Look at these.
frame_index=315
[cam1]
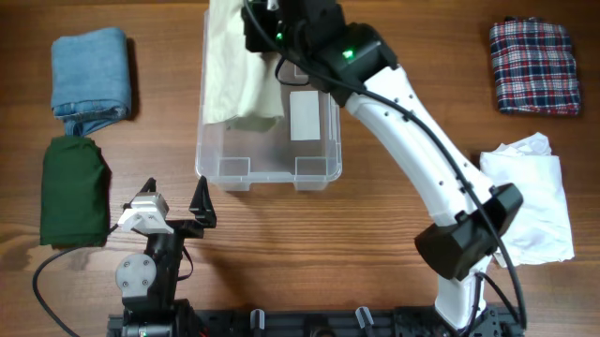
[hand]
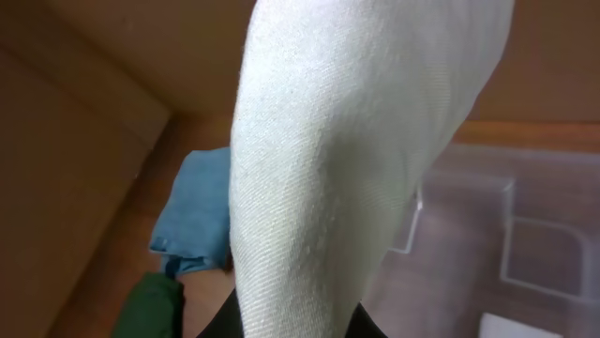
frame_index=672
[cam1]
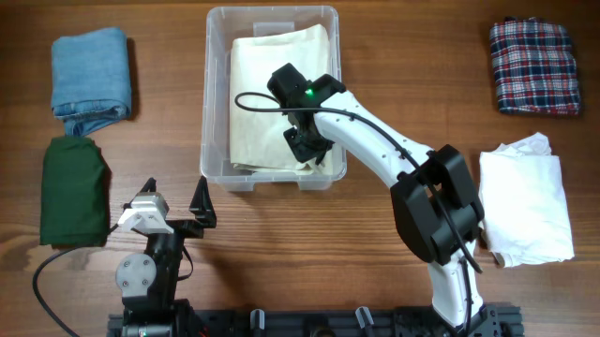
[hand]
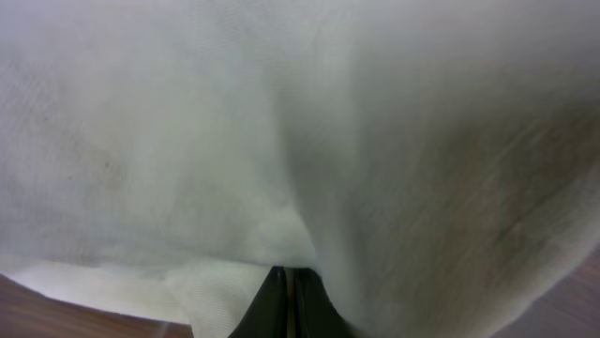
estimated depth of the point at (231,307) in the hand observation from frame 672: 11.5 centimeters
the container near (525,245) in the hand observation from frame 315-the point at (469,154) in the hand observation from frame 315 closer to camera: the point at (469,154) in the hand observation from frame 315
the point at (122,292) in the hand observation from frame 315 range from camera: 58.7 centimeters
